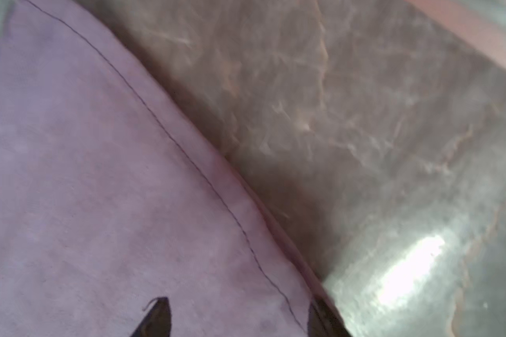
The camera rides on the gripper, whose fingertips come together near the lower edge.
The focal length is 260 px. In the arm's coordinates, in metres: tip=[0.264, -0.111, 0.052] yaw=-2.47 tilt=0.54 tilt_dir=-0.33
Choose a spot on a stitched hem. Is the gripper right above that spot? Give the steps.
Stitched hem: at (190, 156)
Spot straight below the gripper: (259, 275)
Gap right in the image ~ -0.037 m
Gap up in the image ~ 0.055 m
Image right, in the arm's axes = (cos(yaw), sin(yaw)) = (cos(-2.47), sin(-2.47)) = (-0.783, -0.622)
Image up, in the arm's axes = (-sin(yaw), cos(yaw)) = (0.622, -0.783)
Move = gap right * image right + gap up * image up = -0.037 * (-0.783, -0.622) + 0.055 * (0.622, -0.783) = (0.063, -0.020) m
Goal = tip + move = (0.264, -0.111) + (0.063, -0.020) = (0.327, -0.131) m
Distance to move = sqrt(0.063**2 + (-0.020)**2) = 0.066 m
Lined up (within 0.02 m)? 0.066 >= 0.02, so no
